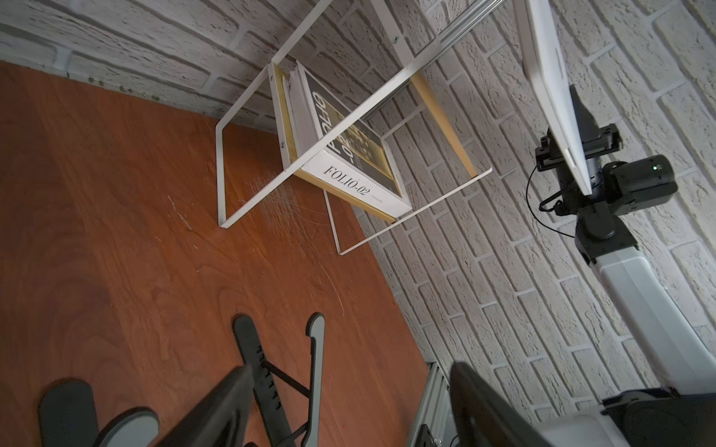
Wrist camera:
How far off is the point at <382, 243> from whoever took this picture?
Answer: 81 cm or so.
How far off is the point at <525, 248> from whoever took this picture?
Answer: 63 cm or so.
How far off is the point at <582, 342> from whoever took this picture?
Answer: 59 cm or so.
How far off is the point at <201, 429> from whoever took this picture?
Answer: 6 cm or so.
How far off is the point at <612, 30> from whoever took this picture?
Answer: 50 cm or so.
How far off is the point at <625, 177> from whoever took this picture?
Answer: 41 cm or so.
